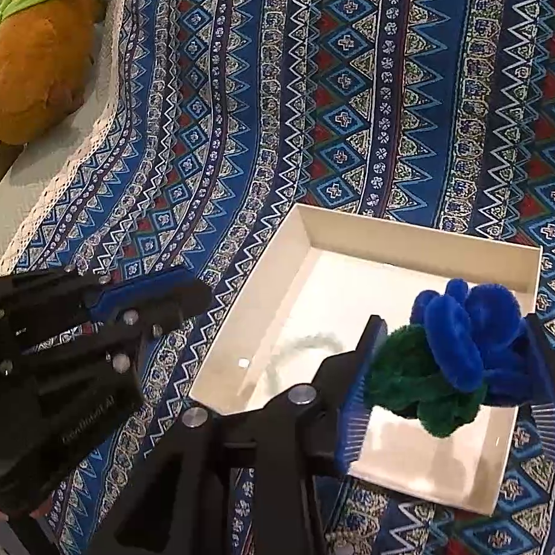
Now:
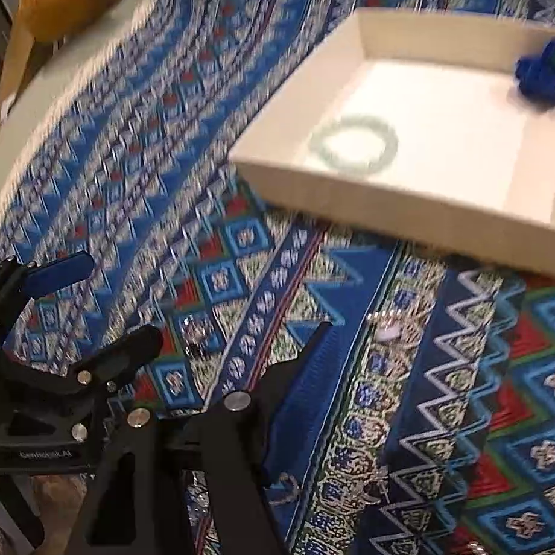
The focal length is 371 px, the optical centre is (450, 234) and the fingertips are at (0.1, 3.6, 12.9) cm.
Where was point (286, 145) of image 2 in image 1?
[238, 364]
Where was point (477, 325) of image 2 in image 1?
[415, 545]
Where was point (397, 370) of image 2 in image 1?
out of view
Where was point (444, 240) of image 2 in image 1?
[383, 487]
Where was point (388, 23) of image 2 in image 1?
[331, 219]
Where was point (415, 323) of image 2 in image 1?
[365, 540]
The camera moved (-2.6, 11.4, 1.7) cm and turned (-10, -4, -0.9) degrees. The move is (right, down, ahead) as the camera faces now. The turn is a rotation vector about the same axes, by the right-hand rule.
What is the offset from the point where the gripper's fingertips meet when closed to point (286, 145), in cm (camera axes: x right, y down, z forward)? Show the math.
In image 1: (238, 364)
Lens distortion: too large to triangulate
Depth by eye: about 23.8 cm
Right of the camera: about -11.6 cm
Down from the camera: about -6.3 cm
Offset = (right, down, depth) - fingertips = (-11.6, -6.3, 23.8) - (0.1, 3.6, 12.9) = (-11.7, -9.9, 10.9) cm
Between the fingers? no
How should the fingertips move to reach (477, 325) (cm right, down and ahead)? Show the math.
In image 1: (415, 545)
Lens distortion: too large to triangulate
Depth by eye: about 18.5 cm
Right of the camera = (x - centre x) * depth / focal length = (477 - 450) * 18.5 / 371 = 1.3 cm
Down from the camera = (y - centre y) * depth / focal length = (325 - 234) * 18.5 / 371 = 4.5 cm
Offset = (right, down, depth) - fingertips = (1.3, 4.5, 18.5) - (0.1, 3.6, 12.9) = (1.2, 0.9, 5.6) cm
Between the fingers? no
